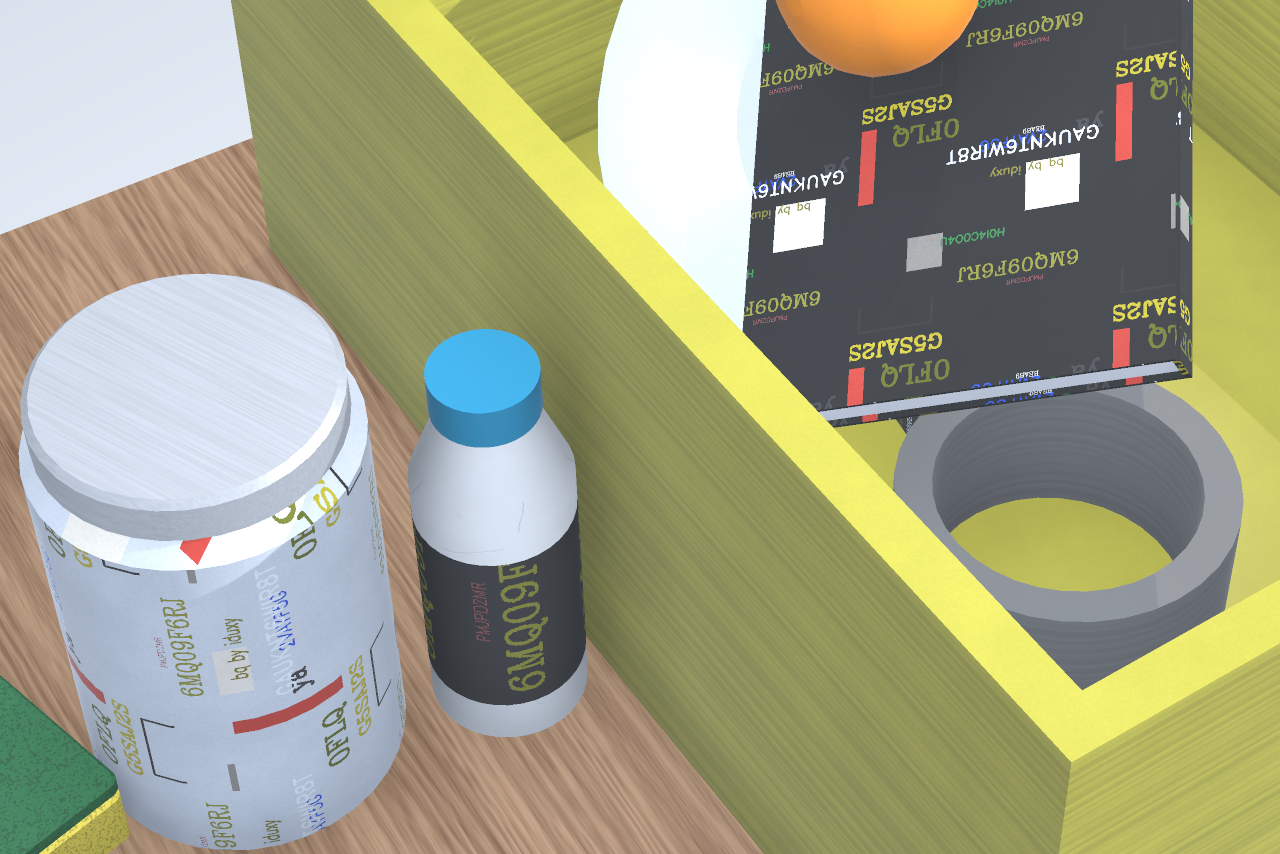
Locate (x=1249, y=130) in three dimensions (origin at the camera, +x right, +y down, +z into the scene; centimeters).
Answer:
(20.0, -9.7, 99.2)

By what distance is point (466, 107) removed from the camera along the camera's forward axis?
781mm

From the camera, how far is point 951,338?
821mm

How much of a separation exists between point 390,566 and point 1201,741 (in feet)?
1.009

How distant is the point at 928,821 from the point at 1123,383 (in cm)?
14.9

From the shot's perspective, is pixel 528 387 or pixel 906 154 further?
pixel 906 154

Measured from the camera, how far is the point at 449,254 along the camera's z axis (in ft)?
2.758

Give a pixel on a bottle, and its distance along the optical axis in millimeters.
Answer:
(497, 540), 792 millimeters

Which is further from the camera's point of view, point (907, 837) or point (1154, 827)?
point (907, 837)

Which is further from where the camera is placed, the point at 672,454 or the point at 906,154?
the point at 906,154

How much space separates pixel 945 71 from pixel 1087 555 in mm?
150

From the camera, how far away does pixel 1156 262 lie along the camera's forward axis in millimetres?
802

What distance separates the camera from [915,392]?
819 millimetres

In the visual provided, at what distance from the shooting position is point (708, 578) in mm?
774

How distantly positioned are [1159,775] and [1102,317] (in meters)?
0.175

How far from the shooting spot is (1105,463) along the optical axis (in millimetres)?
890

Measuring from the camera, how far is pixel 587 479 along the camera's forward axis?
2.693 feet

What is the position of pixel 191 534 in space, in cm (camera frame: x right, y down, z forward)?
(-10.9, 2.6, 73.2)
